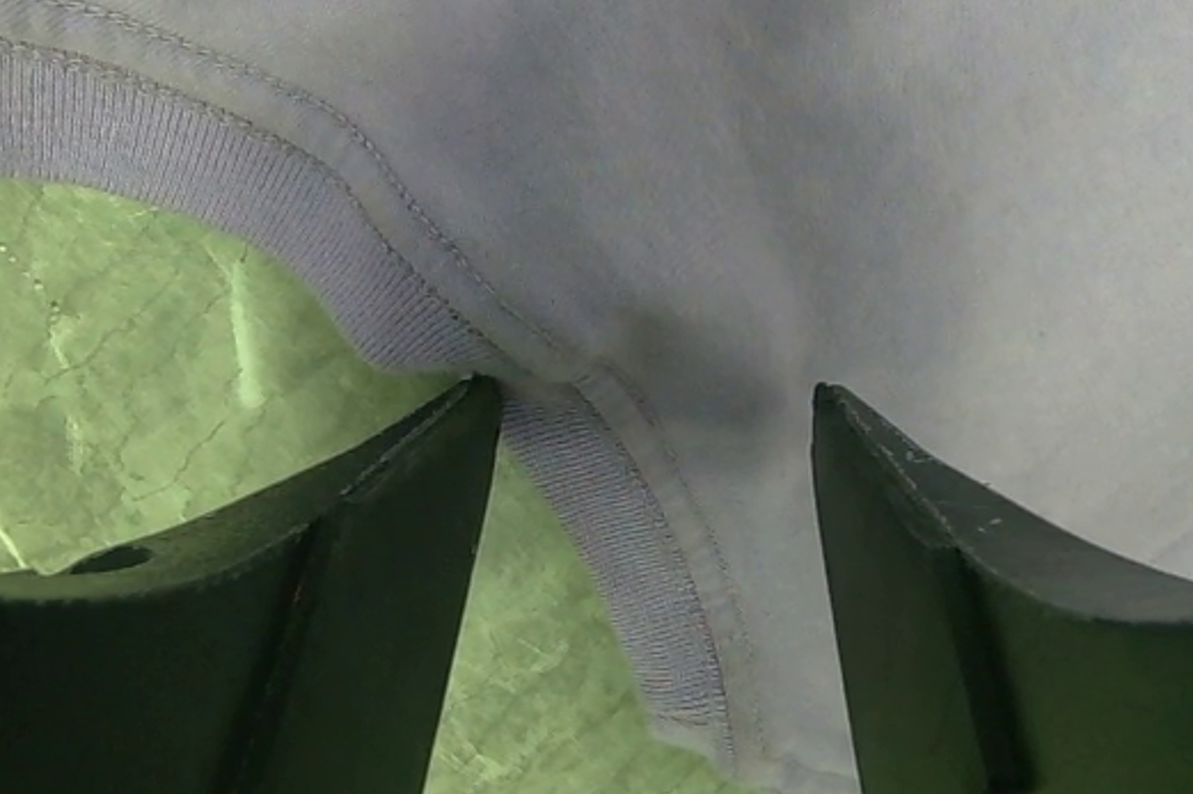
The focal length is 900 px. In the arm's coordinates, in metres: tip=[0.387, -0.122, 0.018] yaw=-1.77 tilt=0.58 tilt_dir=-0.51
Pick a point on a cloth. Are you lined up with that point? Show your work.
Cloth: pixel (665, 83)
Going straight down, the gripper lands at: (641, 382)
Gap right in the image ~ 0.004 m
Gap up in the image ~ 0.051 m
Image right, in the arm's axes = (cos(yaw), sin(yaw)) = (cos(-1.77), sin(-1.77)) = (-0.198, -0.980)
Image up, in the arm's axes = (-sin(yaw), cos(yaw)) = (0.980, -0.198)
Move = gap right * image right + gap up * image up = 0.004 * (-0.198, -0.980) + 0.051 * (0.980, -0.198) = (0.049, -0.014) m
New position = tip + move = (0.387, -0.122) + (0.049, -0.014) = (0.436, -0.136) m
Distance to move = sqrt(0.049**2 + (-0.014)**2) = 0.051 m
Lined up (within 0.02 m)? 0.051 >= 0.02, so no
